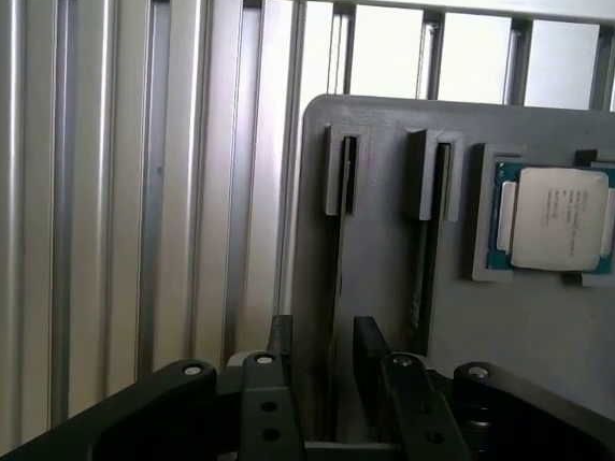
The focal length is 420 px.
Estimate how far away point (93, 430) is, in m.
0.077
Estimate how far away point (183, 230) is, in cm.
19.3
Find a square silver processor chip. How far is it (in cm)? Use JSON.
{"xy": [561, 203], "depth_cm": 17.2}
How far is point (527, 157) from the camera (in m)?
0.183
